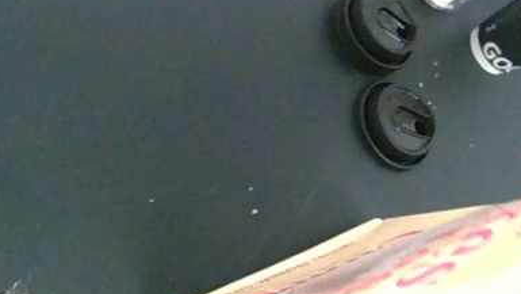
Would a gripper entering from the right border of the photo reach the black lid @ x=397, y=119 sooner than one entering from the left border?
yes
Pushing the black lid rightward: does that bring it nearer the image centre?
no
